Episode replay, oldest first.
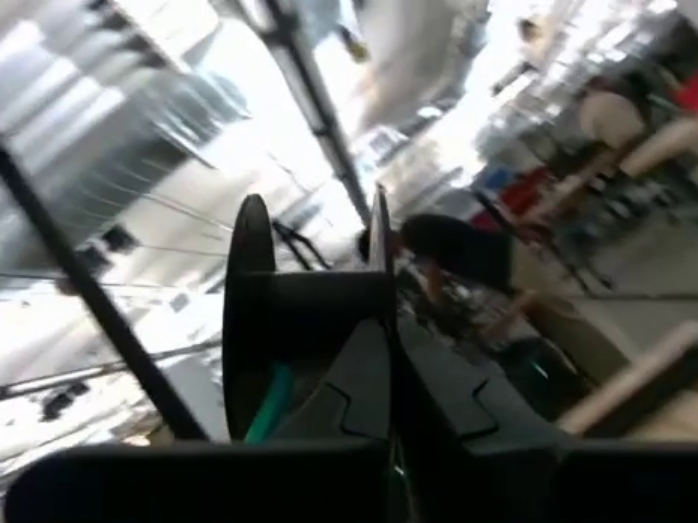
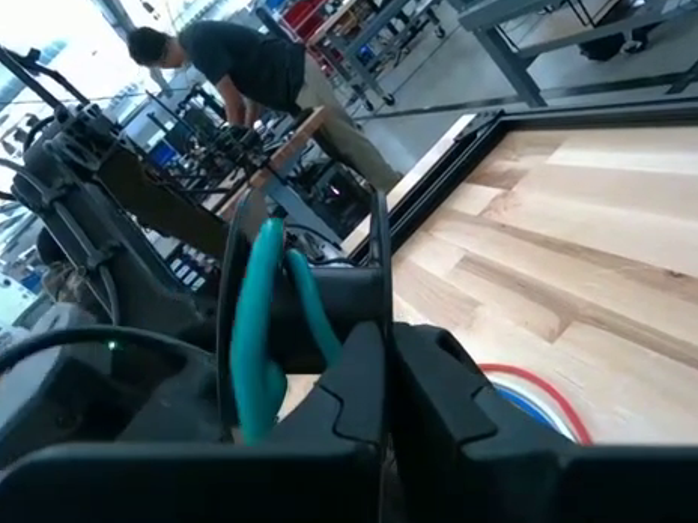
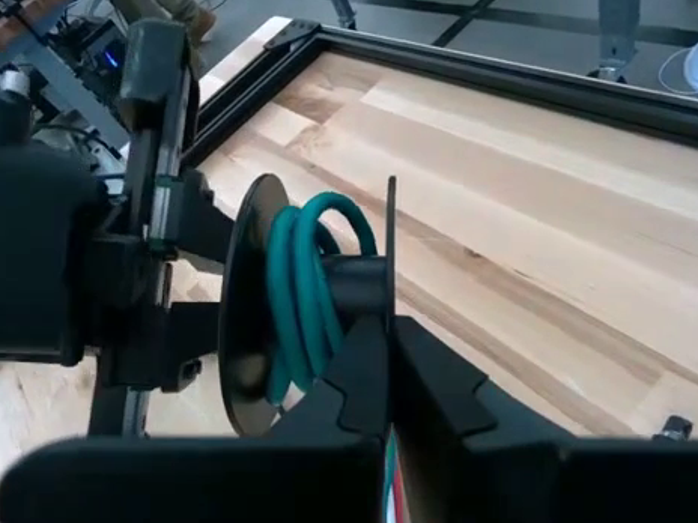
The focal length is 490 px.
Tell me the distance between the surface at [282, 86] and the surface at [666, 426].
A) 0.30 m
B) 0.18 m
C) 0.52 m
C
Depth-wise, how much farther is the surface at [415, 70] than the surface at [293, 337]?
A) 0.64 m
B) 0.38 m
B
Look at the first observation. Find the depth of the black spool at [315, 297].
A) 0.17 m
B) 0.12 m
B
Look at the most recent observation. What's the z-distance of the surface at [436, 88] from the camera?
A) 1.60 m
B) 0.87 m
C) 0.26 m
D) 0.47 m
D
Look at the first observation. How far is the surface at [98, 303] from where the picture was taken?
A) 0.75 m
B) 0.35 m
A
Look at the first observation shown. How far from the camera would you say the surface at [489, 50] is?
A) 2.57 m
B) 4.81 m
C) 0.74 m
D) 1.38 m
B
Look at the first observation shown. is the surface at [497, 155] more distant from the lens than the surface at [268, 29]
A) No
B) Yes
B
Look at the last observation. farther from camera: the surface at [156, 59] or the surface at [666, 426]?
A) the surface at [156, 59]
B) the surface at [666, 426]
B
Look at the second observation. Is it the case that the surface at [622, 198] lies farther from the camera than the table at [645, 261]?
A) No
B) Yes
B
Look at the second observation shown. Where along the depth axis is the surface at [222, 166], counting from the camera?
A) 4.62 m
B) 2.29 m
B
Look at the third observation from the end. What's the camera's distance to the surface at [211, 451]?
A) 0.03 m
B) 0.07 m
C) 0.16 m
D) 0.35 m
A
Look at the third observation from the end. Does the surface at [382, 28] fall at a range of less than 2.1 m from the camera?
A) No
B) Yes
A
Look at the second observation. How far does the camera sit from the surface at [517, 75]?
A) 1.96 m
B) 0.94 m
A
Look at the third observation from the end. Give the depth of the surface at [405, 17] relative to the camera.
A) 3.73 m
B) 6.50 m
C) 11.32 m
A
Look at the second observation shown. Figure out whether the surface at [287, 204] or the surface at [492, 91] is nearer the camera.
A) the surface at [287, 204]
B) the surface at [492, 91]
A
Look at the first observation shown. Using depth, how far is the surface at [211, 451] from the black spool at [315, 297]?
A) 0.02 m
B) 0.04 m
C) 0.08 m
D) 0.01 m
C
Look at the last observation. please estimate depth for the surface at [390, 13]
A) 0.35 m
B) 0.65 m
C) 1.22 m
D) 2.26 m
D
